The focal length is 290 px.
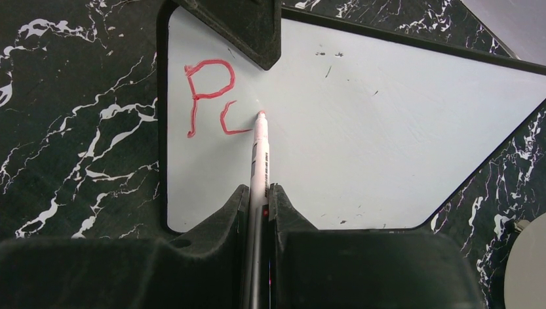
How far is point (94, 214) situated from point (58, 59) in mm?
158

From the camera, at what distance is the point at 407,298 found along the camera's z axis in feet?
0.098

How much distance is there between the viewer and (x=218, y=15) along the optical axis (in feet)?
0.445

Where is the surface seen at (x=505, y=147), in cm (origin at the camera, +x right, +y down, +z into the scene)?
(38.7, -1.1, 46.5)

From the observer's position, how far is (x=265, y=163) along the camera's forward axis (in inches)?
6.06

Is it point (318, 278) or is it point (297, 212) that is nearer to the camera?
point (318, 278)

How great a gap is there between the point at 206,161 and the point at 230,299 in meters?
0.149

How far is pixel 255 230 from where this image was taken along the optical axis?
0.115 metres

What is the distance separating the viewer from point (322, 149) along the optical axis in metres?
0.228

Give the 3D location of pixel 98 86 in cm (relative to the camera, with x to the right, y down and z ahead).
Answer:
(-17.7, -6.9, 28.8)

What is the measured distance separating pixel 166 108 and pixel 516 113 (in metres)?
0.276

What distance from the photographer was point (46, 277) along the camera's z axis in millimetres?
32

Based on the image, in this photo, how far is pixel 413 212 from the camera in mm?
317

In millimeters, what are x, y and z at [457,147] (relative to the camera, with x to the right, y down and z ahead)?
(167, -6, 255)

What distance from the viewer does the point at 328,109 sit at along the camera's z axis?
0.202 metres

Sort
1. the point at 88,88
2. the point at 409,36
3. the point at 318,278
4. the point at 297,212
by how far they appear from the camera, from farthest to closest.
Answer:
the point at 88,88 → the point at 409,36 → the point at 297,212 → the point at 318,278

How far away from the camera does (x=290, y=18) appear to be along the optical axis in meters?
0.155

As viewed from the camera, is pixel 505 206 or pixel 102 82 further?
pixel 505 206

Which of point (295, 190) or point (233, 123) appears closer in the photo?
point (233, 123)

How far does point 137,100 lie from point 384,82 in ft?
0.792

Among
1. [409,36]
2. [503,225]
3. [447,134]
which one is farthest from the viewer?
[503,225]

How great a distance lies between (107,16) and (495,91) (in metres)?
0.372
